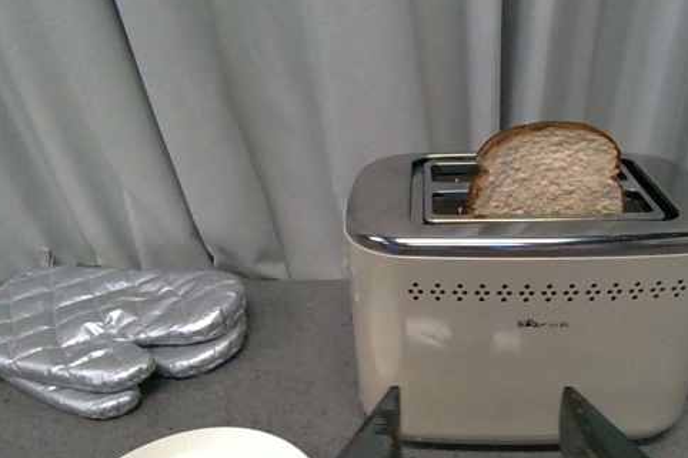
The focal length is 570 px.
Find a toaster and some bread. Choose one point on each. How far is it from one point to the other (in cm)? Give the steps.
Toaster: pixel (483, 316), depth ≈ 35.3 cm
Bread: pixel (543, 167), depth ≈ 37.0 cm
Difference across the image ≈ 10.4 cm
Depth difference = 37.0 - 35.3 = 1.7 cm
Distance = √(difference across the image² + depth difference²) = √(10.4² + 1.7²) = 10.5 cm
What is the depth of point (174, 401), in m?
0.477
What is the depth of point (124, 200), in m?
0.590
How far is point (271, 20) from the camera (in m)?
0.533
